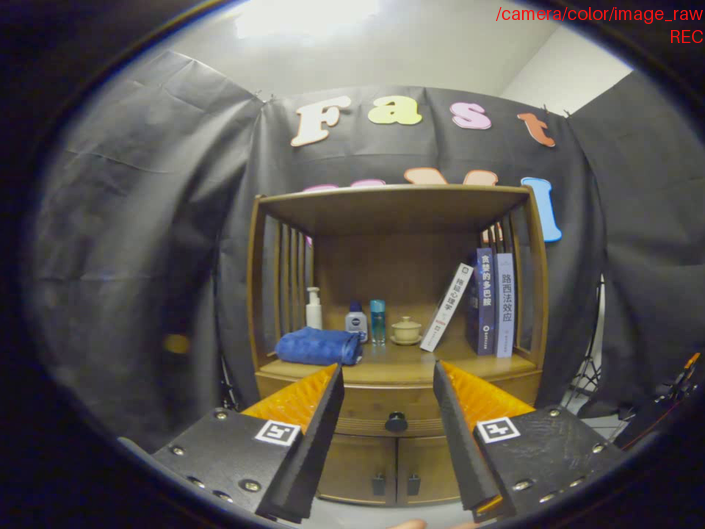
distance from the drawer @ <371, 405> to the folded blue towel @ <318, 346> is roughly 175 millimeters
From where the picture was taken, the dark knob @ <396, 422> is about 290 millimeters away.
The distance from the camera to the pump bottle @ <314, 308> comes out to 667 millimeters.
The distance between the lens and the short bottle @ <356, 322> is 664 millimeters.
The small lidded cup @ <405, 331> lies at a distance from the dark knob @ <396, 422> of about 325 millimeters.
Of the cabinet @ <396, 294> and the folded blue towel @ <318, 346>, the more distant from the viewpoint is the cabinet.
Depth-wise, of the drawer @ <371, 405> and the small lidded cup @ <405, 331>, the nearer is the drawer.
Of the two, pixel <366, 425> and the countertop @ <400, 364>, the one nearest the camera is pixel <366, 425>.
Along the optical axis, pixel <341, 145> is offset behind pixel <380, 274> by 160 millimeters.
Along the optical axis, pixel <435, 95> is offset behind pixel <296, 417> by 795 millimeters.
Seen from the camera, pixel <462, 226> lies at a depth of 629 millimeters.
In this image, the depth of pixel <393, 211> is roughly 538 millimeters.
